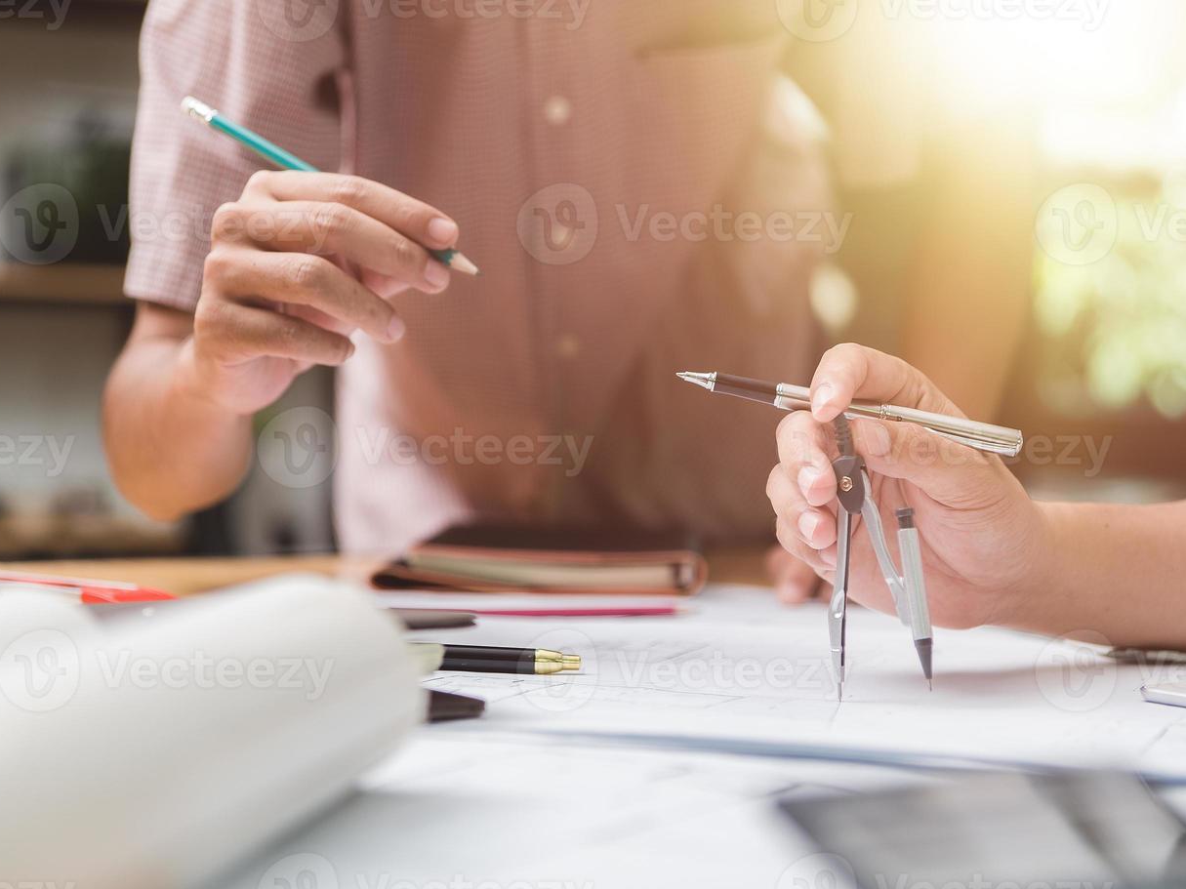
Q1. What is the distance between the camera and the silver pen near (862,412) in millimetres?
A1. 608

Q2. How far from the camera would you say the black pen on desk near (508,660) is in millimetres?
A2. 588

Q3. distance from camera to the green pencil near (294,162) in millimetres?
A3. 771

